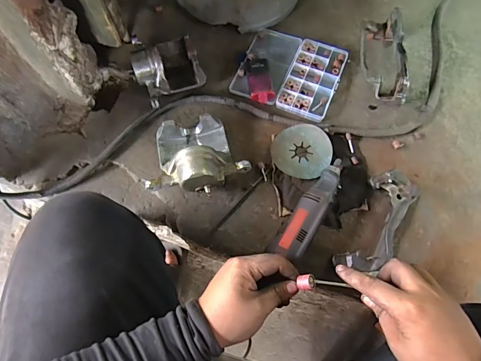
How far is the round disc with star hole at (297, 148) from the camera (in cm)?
63.4
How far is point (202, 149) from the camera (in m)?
0.57
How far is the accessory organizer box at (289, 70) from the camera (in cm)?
69.8
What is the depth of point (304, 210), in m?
0.56
